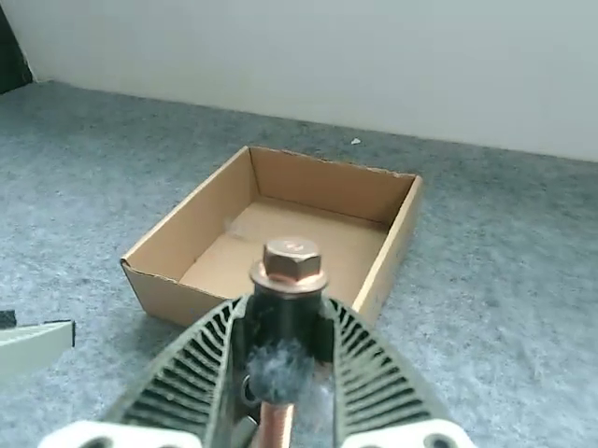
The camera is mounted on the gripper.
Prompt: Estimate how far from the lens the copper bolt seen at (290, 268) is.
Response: About 0.106 m

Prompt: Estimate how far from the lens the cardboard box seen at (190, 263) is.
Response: About 0.319 m

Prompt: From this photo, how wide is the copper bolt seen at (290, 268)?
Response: About 0.019 m

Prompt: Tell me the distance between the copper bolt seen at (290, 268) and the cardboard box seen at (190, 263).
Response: About 0.230 m

